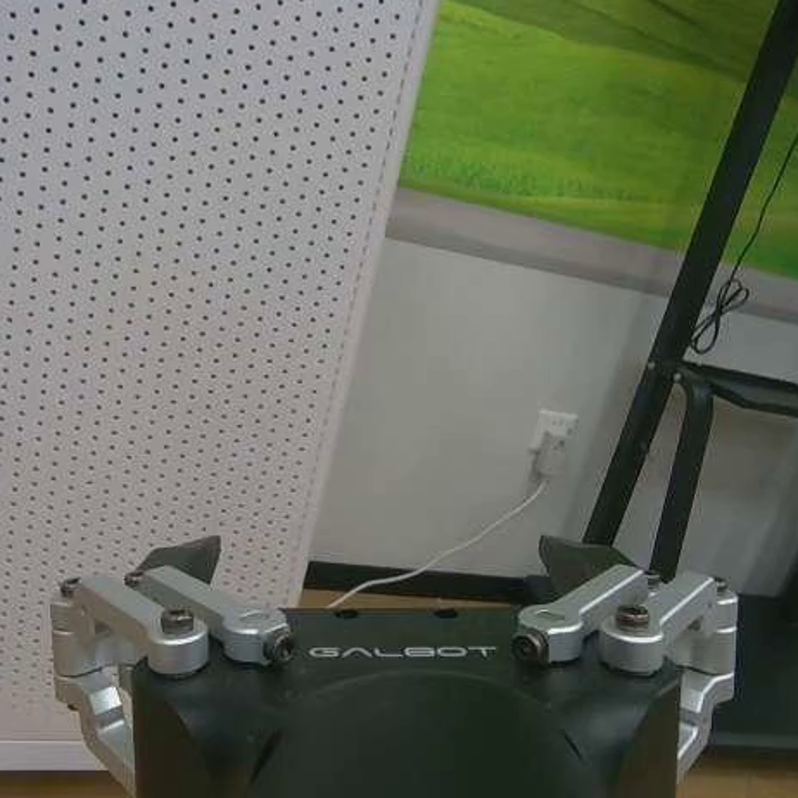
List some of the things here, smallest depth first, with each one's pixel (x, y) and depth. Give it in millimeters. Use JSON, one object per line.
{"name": "white plug", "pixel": [553, 430], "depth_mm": 1316}
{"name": "white wall socket", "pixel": [560, 424], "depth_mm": 1320}

